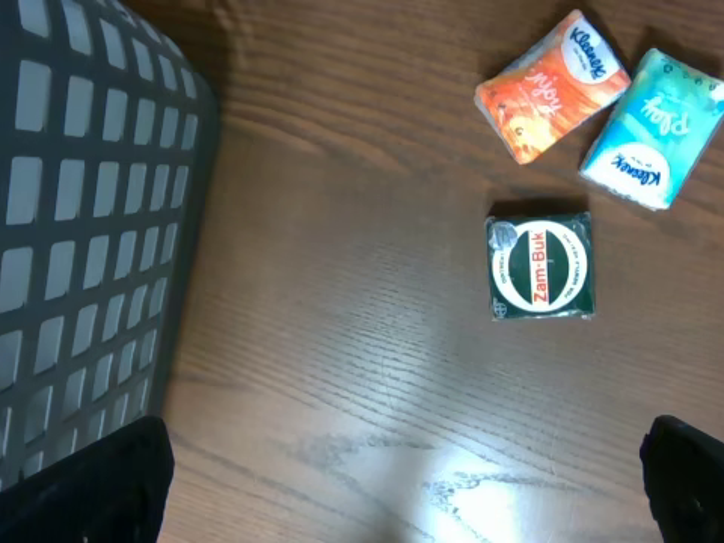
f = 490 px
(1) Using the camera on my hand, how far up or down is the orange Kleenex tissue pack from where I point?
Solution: up 50 mm
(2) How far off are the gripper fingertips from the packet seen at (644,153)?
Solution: 242 mm
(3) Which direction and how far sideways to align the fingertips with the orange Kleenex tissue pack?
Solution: right 92 mm
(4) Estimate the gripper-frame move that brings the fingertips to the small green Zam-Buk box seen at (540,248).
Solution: right 83 mm, down 44 mm and forward 198 mm
